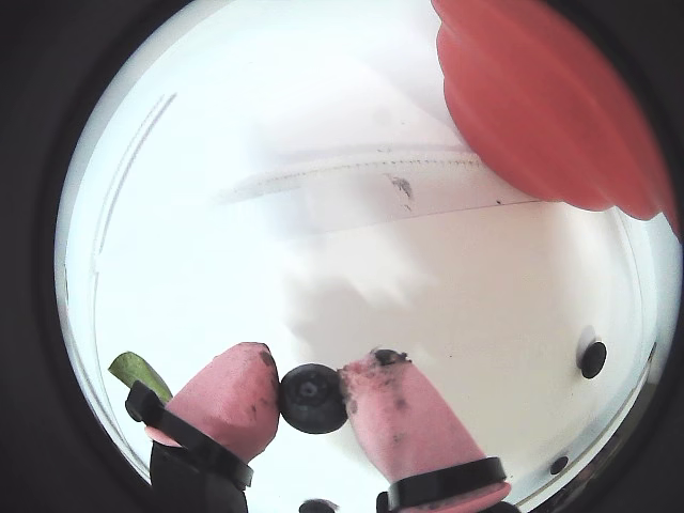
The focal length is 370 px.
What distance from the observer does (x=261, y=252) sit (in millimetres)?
140

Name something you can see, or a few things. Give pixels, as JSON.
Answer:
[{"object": "red cup", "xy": [555, 107]}]
